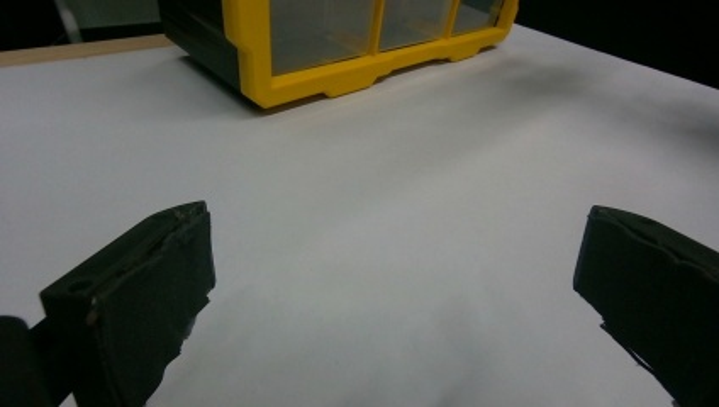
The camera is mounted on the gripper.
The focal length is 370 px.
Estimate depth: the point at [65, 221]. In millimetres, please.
About 185 mm from the camera.

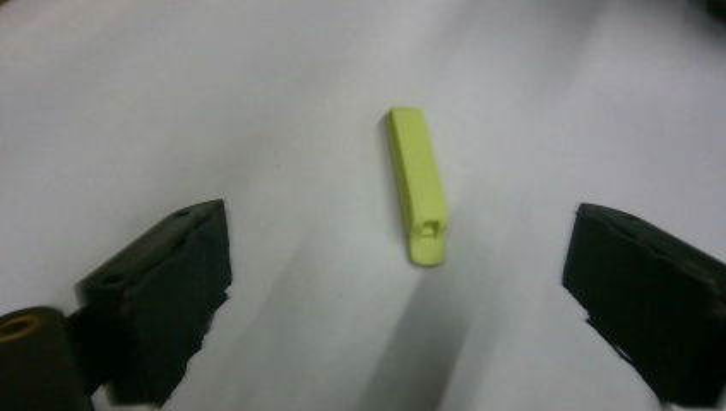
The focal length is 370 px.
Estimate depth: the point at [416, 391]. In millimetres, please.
About 115 mm from the camera.

